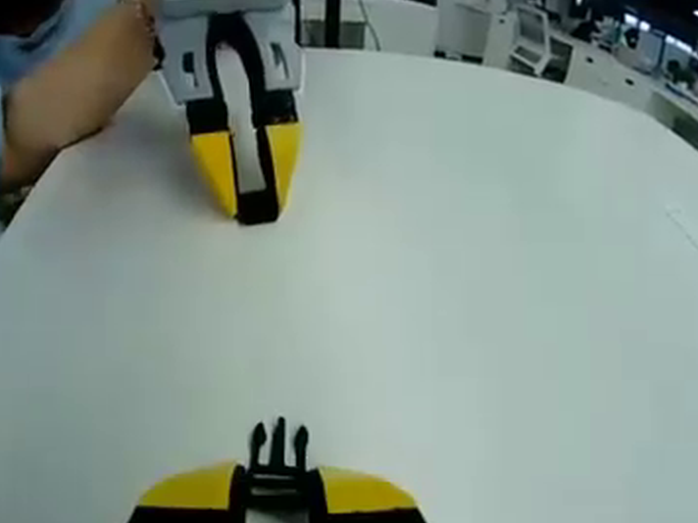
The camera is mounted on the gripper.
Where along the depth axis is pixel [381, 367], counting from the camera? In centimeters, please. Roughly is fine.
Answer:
16 centimeters
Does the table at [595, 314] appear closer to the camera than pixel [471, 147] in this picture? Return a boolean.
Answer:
true
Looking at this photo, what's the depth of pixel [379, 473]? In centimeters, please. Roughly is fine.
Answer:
12 centimeters
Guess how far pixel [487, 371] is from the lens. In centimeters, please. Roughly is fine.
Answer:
16 centimeters
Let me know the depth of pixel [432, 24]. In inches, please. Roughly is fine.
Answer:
71 inches
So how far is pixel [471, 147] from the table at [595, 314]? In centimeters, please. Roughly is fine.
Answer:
19 centimeters
